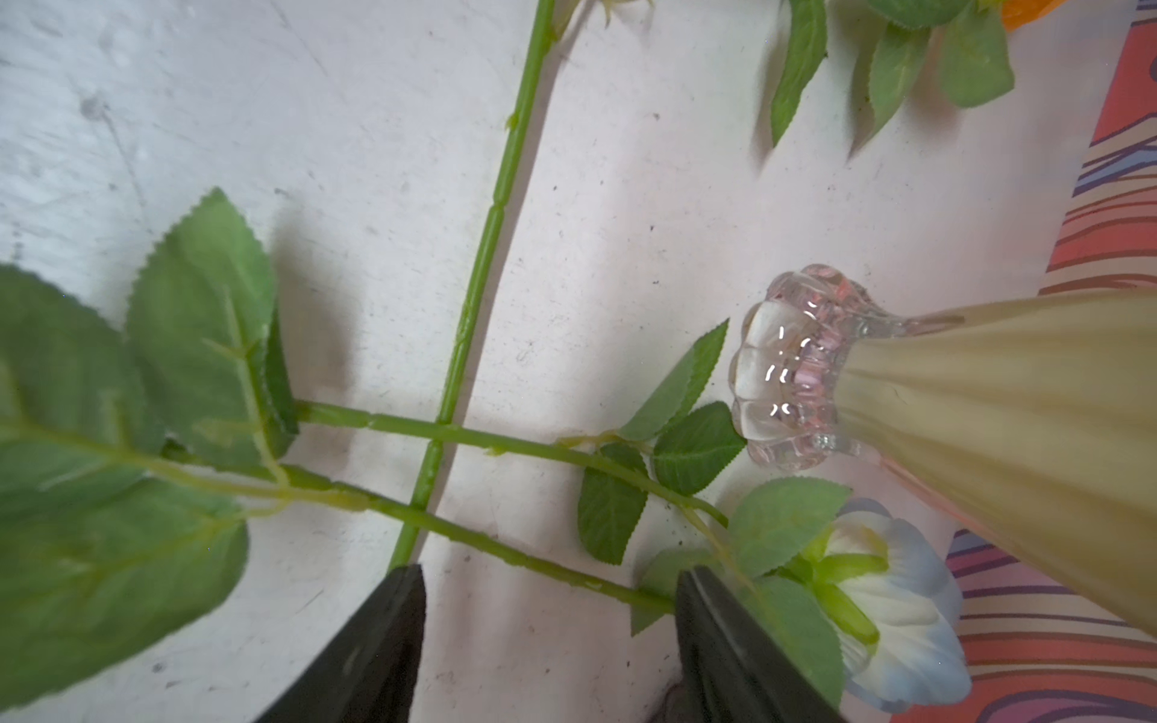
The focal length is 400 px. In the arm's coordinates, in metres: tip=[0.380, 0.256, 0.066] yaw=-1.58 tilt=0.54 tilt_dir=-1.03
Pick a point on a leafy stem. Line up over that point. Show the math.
Leafy stem: pixel (315, 413)
Where the gripper would land: (493, 488)
Error right in the image ≈ -0.051 m
Error up in the image ≈ 0.033 m
Image right, in the arm's axes = (cos(yaw), sin(yaw)) = (cos(-1.58), sin(-1.58)) = (-0.009, -1.000)
Image up, in the arm's axes = (-sin(yaw), cos(yaw)) = (1.000, -0.009)
Move = error right * image right + error up * image up = -0.051 * (-0.009, -1.000) + 0.033 * (1.000, -0.009) = (0.033, 0.051) m
Goal = tip + move = (0.380, 0.256) + (0.033, 0.051) = (0.413, 0.307) m
Length of the move = sqrt(0.033^2 + 0.051^2) = 0.061 m
Lined up before moving (within 0.02 m)? 0.061 >= 0.02, so no
